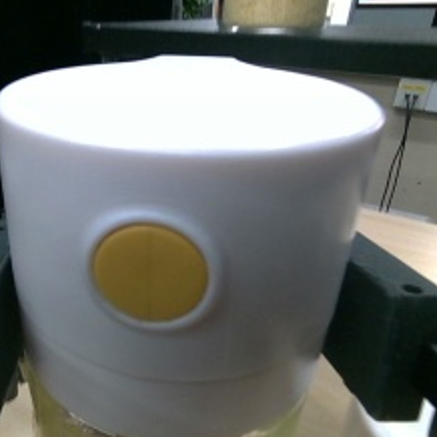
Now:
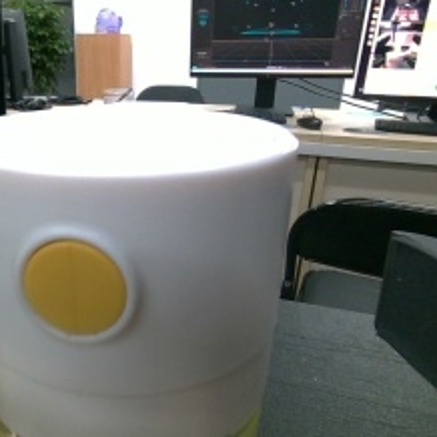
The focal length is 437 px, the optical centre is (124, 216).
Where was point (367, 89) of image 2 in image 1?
out of view
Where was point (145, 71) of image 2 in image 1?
hidden
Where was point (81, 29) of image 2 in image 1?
out of view
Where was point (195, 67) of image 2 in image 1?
out of view
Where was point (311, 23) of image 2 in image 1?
out of view
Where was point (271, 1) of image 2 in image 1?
out of view
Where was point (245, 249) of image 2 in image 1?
on the gripper
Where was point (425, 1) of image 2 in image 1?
out of view
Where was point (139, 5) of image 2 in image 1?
out of view
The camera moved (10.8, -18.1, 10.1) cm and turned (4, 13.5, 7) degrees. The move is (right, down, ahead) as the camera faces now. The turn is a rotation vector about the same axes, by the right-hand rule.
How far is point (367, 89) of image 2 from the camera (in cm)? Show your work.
Same point in image 1: out of view, so can't triangulate
Estimated depth ≈ 145.8 cm
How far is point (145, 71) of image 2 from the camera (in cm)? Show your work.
Same point in image 1: hidden, so can't triangulate
Estimated depth ≈ 438.5 cm
